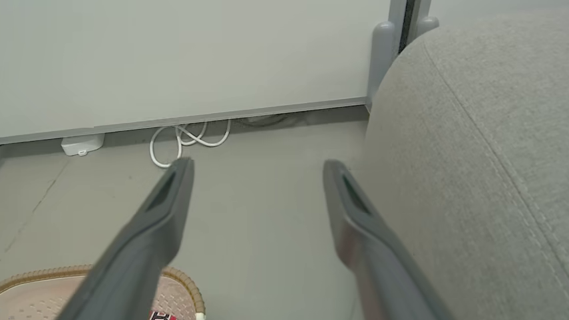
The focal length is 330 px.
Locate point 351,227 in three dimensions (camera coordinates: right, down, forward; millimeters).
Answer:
(16, 17, 82)

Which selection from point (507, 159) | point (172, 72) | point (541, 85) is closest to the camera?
point (507, 159)

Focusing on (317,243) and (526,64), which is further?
(317,243)

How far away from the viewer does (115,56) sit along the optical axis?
60.5 cm

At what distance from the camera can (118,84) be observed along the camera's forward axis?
648 millimetres

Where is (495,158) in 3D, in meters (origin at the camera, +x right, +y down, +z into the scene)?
(0.134, -0.001, 0.215)

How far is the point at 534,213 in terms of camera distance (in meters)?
0.182

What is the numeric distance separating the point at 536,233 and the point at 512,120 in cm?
8.4

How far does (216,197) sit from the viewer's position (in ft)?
2.125

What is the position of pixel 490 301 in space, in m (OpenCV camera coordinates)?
(0.112, 0.077, 0.183)

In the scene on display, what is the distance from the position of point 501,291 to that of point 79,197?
29.19 inches

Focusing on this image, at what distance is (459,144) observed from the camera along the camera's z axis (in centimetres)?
24.2

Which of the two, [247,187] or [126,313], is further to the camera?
[247,187]

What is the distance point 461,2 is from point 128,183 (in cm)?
74.8

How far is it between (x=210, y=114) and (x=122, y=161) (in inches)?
9.58

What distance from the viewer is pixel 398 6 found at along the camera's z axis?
58.8 centimetres

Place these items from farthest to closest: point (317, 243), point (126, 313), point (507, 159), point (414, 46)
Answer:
point (317, 243) → point (414, 46) → point (507, 159) → point (126, 313)

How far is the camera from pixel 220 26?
58.4 centimetres

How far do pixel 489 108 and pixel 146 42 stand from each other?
1.869 feet

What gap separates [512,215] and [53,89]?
78.5cm

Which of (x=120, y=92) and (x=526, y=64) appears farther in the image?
(x=120, y=92)

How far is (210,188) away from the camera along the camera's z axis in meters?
0.664

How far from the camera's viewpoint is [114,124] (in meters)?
0.718
